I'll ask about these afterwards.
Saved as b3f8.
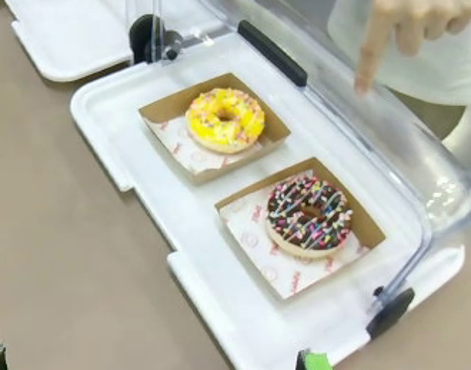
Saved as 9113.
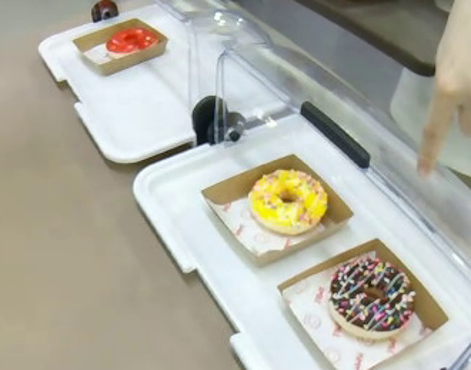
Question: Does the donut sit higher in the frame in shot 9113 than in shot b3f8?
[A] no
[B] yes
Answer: A

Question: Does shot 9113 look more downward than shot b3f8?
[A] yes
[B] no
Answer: B

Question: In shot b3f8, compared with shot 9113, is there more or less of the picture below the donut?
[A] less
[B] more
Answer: B

